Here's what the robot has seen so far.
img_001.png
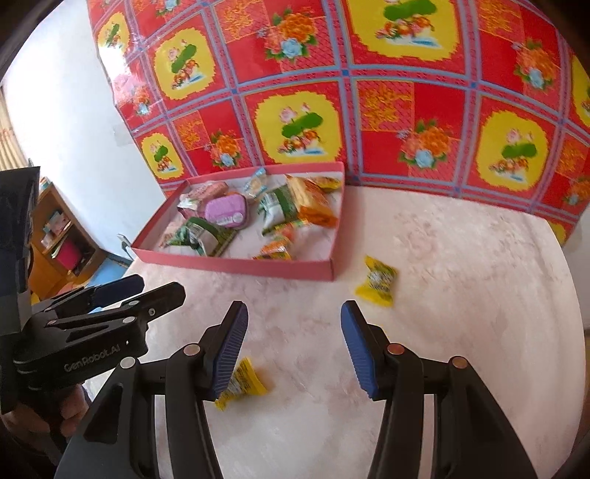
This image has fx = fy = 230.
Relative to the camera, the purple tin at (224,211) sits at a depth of 10.7 inches.
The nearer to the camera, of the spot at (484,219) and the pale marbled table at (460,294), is the pale marbled table at (460,294).
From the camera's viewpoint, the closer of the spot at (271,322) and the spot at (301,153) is the spot at (271,322).
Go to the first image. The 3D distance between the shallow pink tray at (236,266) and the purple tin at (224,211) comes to 3.5 inches.
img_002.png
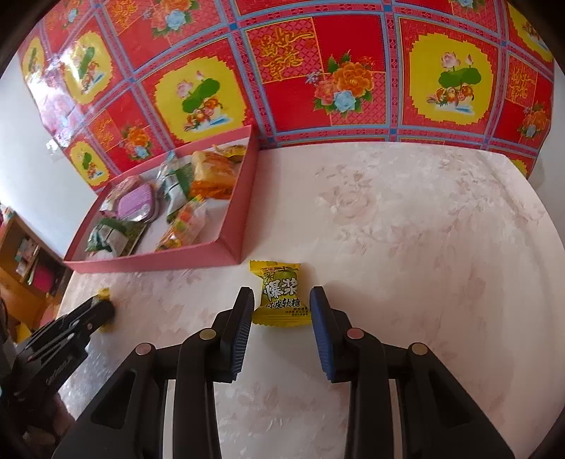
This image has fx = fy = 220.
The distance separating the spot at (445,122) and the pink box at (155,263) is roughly 13.1 inches.
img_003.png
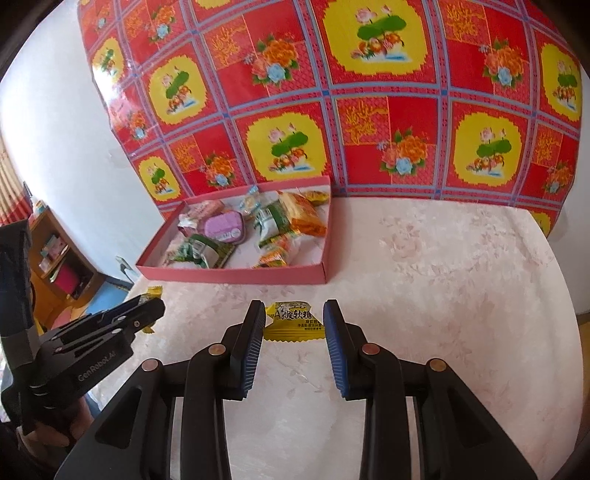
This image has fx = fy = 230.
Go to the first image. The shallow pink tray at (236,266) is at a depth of 8.5 inches.
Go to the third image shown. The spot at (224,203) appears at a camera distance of 15.0 inches.
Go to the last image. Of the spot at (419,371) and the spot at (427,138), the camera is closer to the spot at (419,371).
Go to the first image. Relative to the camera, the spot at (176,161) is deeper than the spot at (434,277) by 7.4 inches.
